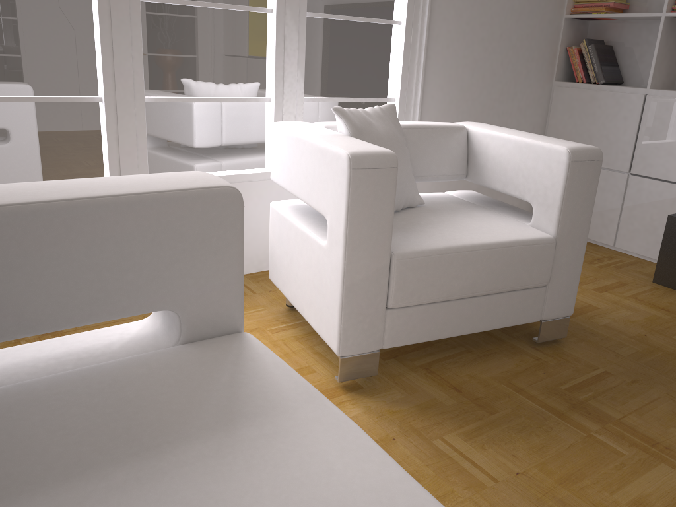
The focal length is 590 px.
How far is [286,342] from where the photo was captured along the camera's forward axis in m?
2.37

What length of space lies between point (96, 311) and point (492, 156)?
1906 millimetres

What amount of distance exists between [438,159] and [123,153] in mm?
1390

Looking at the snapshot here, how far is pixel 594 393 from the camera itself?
6.98 ft

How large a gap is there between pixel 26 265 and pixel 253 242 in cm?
199

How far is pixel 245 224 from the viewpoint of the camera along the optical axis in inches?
117

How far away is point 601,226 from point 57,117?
3.25 meters

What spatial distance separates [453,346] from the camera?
242 cm

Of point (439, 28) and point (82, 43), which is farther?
point (439, 28)

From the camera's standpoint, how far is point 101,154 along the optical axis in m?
2.53

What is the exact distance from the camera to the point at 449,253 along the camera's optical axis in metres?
2.06

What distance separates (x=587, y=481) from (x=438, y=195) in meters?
1.47

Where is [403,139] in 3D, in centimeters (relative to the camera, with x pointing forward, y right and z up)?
(248, 28, 43)

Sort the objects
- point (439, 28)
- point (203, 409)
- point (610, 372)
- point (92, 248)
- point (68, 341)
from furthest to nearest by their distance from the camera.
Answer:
1. point (439, 28)
2. point (610, 372)
3. point (68, 341)
4. point (92, 248)
5. point (203, 409)

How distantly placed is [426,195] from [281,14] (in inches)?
43.2

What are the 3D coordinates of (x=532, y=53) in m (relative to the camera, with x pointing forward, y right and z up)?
(3.82, 1.27, 1.22)

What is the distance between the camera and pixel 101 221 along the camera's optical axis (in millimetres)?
1101

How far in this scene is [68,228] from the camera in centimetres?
107

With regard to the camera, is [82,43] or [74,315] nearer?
[74,315]

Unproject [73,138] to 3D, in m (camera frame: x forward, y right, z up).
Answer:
(2.45, -1.11, 0.43)

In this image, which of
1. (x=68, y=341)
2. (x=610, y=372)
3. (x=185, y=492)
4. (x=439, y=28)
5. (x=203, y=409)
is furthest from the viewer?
(x=439, y=28)

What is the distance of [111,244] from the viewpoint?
1.12 meters
